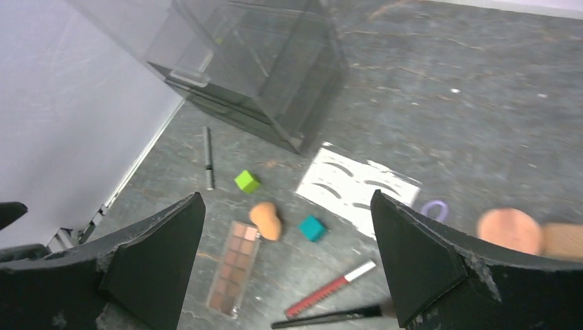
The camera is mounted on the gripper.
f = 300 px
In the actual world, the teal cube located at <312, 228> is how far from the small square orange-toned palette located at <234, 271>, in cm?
I'd say 13.8 centimetres.

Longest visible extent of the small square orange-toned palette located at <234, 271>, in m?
It's about 0.127 metres long.

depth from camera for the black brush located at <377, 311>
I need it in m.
0.346 metres.

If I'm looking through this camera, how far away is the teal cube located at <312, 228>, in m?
Approximately 0.393 metres.

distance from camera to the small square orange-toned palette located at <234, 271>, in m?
The depth is 0.433 metres.

